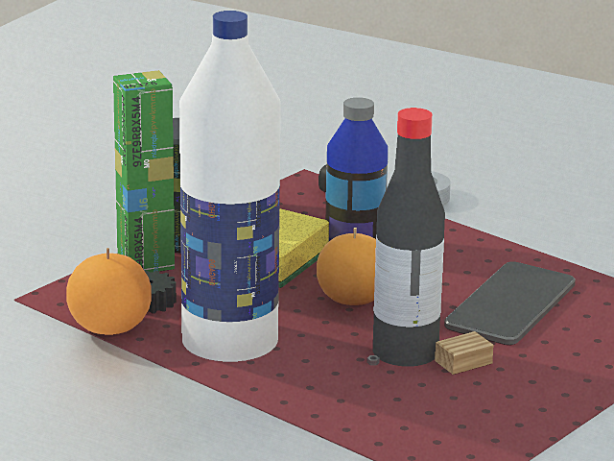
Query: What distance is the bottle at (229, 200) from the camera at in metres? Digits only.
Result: 1.82
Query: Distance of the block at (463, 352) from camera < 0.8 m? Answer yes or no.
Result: No.
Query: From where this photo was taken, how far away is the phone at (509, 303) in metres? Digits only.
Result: 1.98
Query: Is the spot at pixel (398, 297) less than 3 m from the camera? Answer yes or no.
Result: Yes.
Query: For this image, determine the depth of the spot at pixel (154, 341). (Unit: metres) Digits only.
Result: 1.91
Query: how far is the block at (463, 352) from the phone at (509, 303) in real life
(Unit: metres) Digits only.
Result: 0.13
